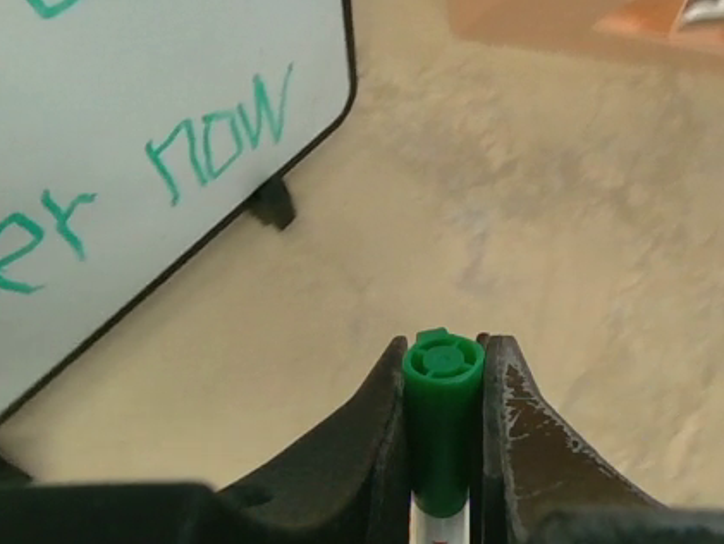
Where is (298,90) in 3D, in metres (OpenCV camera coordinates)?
(-0.028, -0.083, 0.345)

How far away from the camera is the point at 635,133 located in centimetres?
51.8

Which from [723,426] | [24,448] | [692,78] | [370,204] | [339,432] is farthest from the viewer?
[692,78]

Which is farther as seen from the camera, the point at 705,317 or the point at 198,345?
the point at 705,317

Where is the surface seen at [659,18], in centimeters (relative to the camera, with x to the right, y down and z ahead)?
(21.2, -18.2, 49.2)

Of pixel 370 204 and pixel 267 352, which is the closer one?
pixel 267 352

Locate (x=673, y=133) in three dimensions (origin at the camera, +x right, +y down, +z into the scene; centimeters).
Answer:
(24.0, -10.7, 53.4)

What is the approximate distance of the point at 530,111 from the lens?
1.571 ft

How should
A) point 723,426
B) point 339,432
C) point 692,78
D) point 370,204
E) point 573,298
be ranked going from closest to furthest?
1. point 339,432
2. point 370,204
3. point 573,298
4. point 723,426
5. point 692,78

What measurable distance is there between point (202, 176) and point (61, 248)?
0.06 metres

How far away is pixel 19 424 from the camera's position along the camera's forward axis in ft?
1.11

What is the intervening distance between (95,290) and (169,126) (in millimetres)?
72

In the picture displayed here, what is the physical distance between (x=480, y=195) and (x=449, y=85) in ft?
0.24

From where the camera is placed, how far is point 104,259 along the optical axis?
309mm

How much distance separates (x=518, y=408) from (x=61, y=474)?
28.8cm

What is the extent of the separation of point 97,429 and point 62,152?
13.9 centimetres

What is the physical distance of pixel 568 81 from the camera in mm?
498

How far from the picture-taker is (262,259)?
392mm

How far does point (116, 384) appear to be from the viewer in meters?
0.36

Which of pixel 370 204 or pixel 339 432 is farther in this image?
pixel 370 204

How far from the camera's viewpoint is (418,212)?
43.3 centimetres

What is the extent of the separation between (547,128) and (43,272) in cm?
32.1

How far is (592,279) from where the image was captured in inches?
18.82
